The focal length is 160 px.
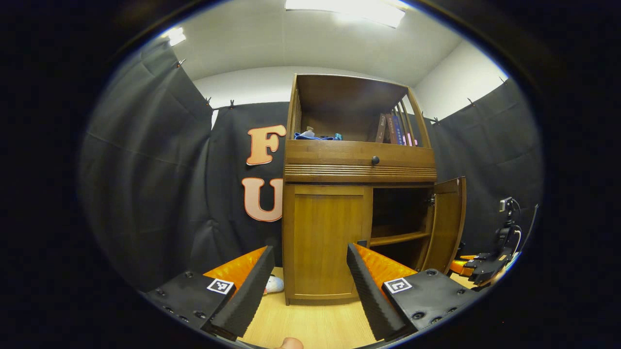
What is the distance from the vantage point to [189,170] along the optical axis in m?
0.767

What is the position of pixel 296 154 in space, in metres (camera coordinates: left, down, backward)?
(0.042, -0.082, -0.495)

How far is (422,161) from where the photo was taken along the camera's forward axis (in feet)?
1.567

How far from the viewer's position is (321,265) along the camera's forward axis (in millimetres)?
446

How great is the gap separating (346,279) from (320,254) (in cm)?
16.5

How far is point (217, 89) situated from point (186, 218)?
2336 mm

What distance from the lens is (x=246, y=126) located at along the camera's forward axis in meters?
1.085

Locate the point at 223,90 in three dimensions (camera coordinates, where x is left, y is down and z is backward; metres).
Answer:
(1.359, -1.542, -1.803)

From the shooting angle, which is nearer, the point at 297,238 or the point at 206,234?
the point at 297,238

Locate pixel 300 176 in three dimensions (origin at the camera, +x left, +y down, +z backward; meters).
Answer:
(0.030, -0.002, -0.479)

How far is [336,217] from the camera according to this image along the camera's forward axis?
0.469 m

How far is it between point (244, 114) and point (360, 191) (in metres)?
1.161

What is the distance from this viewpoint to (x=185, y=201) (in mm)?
703

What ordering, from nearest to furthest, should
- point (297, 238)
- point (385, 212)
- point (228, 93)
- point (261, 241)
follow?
point (297, 238) → point (385, 212) → point (261, 241) → point (228, 93)

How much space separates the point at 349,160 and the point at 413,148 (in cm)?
27.5

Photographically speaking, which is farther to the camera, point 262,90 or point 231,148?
point 262,90

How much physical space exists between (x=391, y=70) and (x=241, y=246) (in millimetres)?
3186

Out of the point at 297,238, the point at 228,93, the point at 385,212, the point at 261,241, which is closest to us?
the point at 297,238

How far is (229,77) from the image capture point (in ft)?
6.052

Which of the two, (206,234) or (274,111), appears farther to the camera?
(274,111)

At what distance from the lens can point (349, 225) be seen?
464 mm

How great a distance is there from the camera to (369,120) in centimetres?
93.2

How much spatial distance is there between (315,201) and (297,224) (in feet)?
0.328
